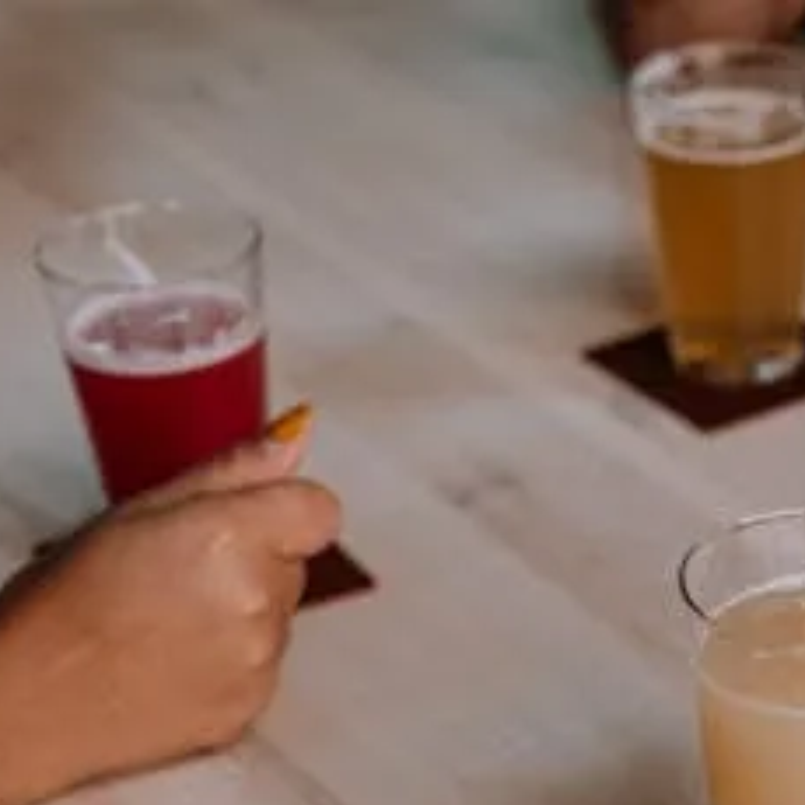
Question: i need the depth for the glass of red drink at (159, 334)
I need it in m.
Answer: 1.30 meters

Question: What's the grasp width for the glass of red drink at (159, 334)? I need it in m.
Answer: 0.07 meters

